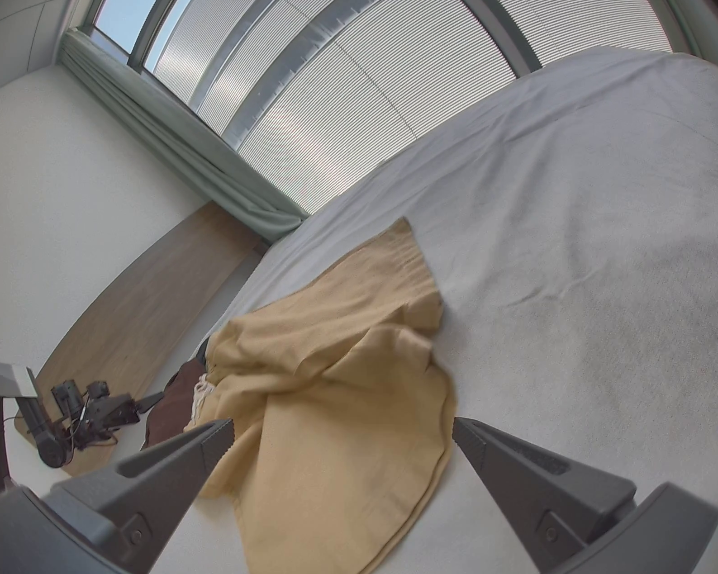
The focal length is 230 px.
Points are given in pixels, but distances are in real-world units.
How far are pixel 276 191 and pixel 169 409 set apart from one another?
3.650 feet

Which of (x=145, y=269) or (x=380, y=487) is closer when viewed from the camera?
(x=380, y=487)

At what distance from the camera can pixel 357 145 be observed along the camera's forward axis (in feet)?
3.462

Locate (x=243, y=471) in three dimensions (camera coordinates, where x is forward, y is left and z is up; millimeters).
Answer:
(179, 115, -186)

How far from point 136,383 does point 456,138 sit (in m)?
1.285

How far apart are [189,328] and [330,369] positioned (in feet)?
3.368

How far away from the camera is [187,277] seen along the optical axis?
0.948m

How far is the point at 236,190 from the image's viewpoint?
1.117 m

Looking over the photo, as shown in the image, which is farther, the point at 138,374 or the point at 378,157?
the point at 378,157

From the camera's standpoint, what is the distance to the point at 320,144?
1.067 m

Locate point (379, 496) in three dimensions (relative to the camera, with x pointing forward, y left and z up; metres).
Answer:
(0.102, -0.014, -0.117)

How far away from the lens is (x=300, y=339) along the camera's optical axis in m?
0.189

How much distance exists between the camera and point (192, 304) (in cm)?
91.9

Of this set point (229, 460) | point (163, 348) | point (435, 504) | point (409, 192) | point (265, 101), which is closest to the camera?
point (435, 504)

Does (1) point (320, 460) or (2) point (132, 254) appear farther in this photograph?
(2) point (132, 254)

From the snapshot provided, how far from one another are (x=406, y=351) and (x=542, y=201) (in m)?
0.183

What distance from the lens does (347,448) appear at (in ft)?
0.454

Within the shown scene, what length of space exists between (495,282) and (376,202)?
0.418 m

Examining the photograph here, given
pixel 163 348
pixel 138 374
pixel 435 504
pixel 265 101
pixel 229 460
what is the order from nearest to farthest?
pixel 435 504 < pixel 229 460 < pixel 138 374 < pixel 163 348 < pixel 265 101

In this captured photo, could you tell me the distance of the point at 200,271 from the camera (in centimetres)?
100.8

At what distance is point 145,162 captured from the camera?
37.07 inches

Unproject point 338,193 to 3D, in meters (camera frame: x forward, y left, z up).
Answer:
(1.218, 0.107, 0.501)

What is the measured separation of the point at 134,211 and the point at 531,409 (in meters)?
1.474
